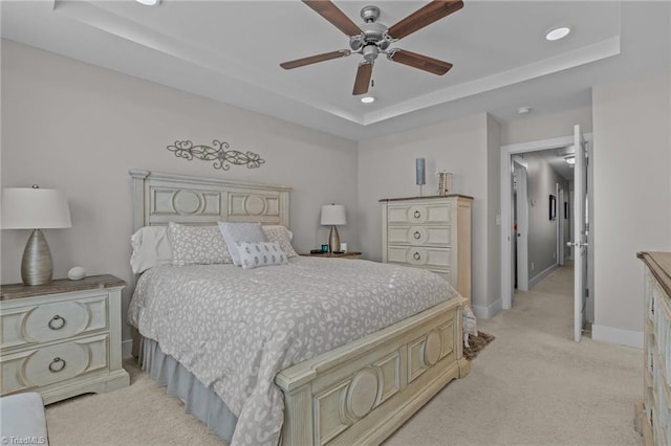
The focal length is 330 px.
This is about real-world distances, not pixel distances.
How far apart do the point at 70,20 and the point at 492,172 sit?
421cm

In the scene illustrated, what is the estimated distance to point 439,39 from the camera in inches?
102

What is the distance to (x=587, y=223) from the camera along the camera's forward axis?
11.1ft

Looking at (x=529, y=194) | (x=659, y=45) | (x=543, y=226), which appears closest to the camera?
(x=659, y=45)

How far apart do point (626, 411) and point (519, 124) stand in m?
3.30

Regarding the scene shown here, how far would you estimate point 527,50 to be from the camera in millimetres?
2744

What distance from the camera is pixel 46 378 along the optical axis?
2020 millimetres

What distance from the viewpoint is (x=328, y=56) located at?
219 centimetres

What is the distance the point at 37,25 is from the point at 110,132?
812 millimetres

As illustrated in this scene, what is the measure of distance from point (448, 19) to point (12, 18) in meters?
2.92

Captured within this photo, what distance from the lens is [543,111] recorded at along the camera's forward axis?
12.4ft

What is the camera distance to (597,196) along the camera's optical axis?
10.3 feet

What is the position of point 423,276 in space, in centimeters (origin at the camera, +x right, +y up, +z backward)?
(60, -37, -226)

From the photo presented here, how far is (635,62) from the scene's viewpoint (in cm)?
269

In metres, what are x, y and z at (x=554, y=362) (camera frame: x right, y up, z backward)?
(1.77, -1.13, -2.65)

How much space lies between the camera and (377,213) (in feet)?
16.6

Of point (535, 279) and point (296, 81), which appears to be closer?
point (296, 81)

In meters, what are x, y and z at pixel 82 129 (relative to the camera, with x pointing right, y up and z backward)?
(-2.04, 0.76, -2.64)

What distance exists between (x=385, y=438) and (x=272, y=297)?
953 mm

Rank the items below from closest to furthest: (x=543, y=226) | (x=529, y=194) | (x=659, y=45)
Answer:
(x=659, y=45) → (x=529, y=194) → (x=543, y=226)

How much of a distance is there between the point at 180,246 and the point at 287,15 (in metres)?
1.97

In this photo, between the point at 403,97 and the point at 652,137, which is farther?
the point at 403,97
